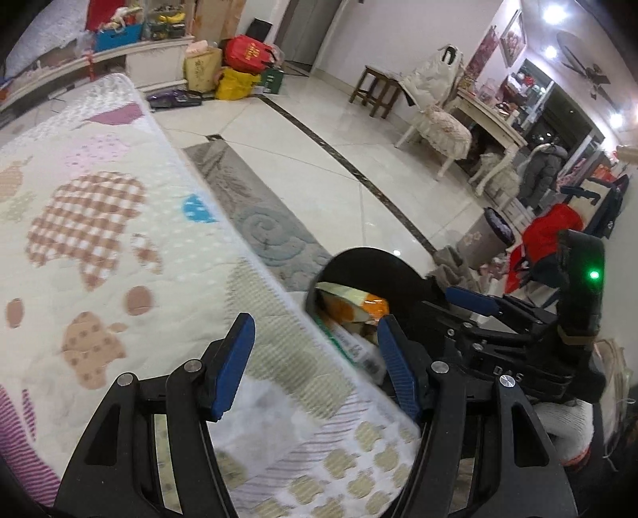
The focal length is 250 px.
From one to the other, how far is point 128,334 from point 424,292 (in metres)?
0.356

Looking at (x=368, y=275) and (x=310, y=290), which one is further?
(x=368, y=275)

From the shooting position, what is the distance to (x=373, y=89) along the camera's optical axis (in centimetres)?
210.4

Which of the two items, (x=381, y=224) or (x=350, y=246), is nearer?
(x=350, y=246)

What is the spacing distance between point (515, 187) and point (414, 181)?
1243mm

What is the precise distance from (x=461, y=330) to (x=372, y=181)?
1.278 m

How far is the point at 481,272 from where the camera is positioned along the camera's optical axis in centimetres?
111.9

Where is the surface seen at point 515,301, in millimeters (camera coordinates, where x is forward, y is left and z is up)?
(183, -201, -40)

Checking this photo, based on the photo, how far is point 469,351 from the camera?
0.391ft

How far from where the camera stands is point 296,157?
3.844 feet

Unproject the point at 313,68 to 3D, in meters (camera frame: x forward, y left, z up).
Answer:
(2.560, 0.029, 2.587)

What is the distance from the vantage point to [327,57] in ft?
7.650

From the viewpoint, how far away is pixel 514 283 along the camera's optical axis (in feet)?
2.223

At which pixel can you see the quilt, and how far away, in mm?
[119,247], 136 mm

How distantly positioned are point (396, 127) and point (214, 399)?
271.2cm

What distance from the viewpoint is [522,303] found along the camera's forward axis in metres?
0.181

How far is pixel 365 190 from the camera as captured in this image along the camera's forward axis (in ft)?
3.965

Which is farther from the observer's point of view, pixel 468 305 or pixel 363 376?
pixel 468 305
